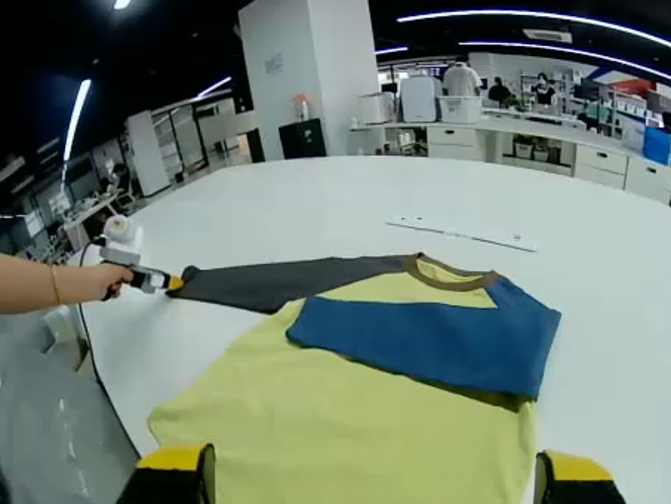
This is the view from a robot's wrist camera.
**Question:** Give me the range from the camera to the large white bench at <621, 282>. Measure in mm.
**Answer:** I'd say 330 millimeters.

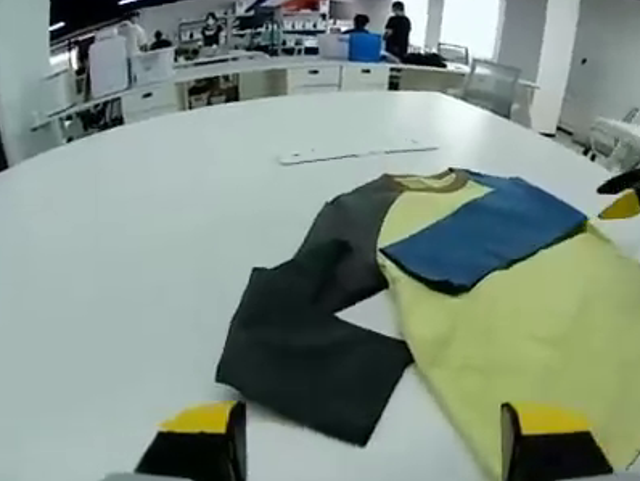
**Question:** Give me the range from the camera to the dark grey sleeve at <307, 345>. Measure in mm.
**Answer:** I'd say 235 millimeters.

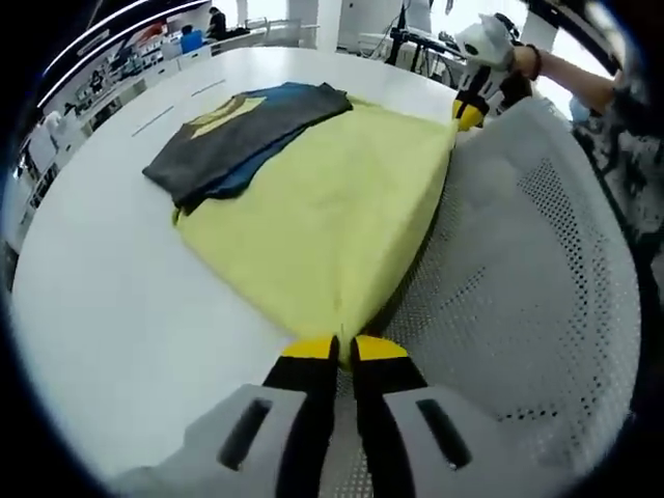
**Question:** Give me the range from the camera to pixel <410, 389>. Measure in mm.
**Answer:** I'd say 62 millimeters.

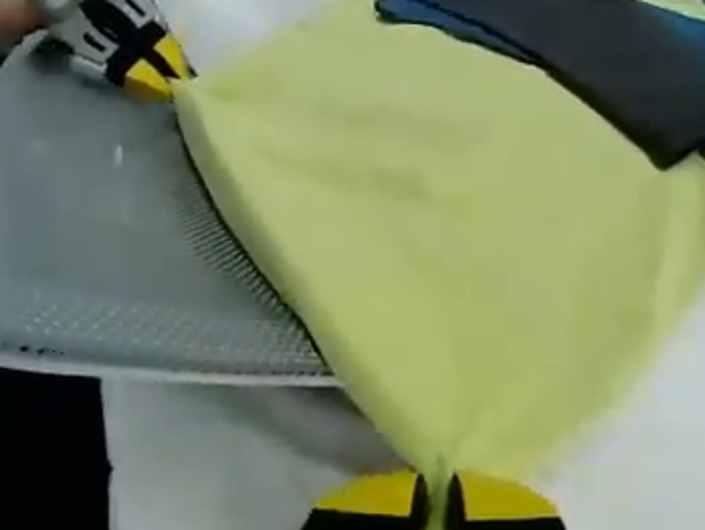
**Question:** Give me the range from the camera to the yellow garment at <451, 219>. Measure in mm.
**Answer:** I'd say 170 millimeters.

